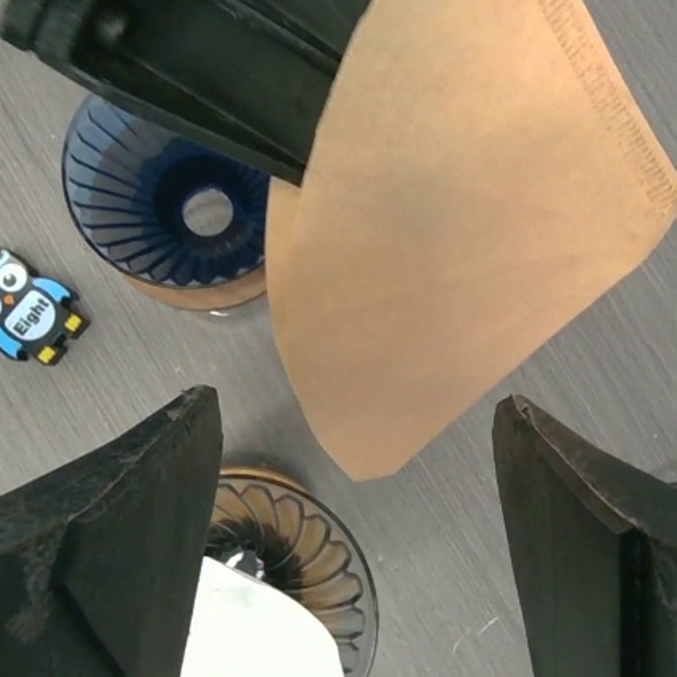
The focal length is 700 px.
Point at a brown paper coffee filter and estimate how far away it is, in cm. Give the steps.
Pixel: (484, 200)
Edges: (272, 311), (597, 34)
Apparent size = √((597 − 272)² + (311 − 34)²) = 427 px
Actual size ≈ 9.0 cm
Distance = focal length × actual size / apparent size = 700 × 9.0 / 427 = 14.8 cm
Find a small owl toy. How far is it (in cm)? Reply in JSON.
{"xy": [15, 303], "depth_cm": 42.8}
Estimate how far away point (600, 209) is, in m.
0.168
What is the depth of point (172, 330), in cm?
45.6
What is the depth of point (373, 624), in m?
0.262
